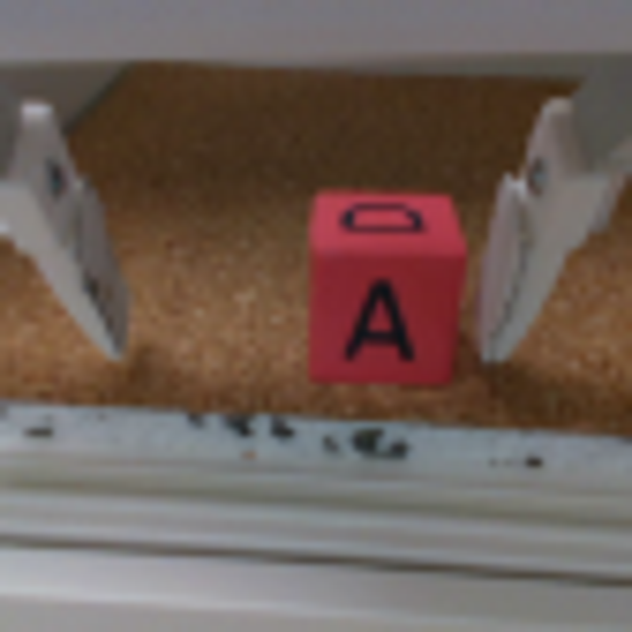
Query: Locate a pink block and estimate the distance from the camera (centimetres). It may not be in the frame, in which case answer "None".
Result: <395, 282>, 17.8 cm
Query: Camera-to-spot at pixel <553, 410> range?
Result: 18.6 cm
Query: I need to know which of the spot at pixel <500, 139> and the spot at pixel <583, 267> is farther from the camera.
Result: the spot at pixel <500, 139>
